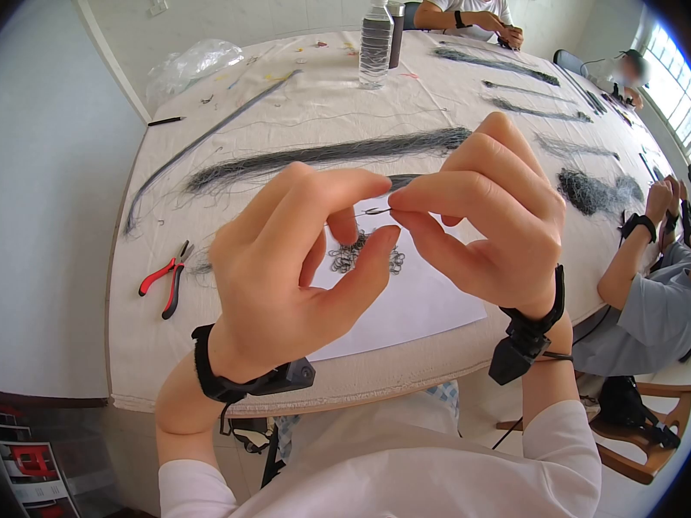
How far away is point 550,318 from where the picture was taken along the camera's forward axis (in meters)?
0.15

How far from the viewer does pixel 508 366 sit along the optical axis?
0.16 meters

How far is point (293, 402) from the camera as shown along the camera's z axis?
279 mm

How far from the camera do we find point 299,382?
0.20m

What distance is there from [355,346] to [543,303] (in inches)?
8.58

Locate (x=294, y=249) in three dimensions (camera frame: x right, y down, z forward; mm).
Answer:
(-18, -4, 95)

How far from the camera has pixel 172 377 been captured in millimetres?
194

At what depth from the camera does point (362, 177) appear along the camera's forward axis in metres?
0.10

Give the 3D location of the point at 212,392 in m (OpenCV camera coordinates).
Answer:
(-0.096, 0.098, 0.158)

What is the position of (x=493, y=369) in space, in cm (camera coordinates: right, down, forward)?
(11.4, 8.3, 16.6)

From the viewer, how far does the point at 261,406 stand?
27.7 cm

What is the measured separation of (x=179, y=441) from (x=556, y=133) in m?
0.97

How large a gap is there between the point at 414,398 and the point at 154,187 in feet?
2.06

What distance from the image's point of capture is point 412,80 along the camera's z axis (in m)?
0.51

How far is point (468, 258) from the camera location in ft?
0.39
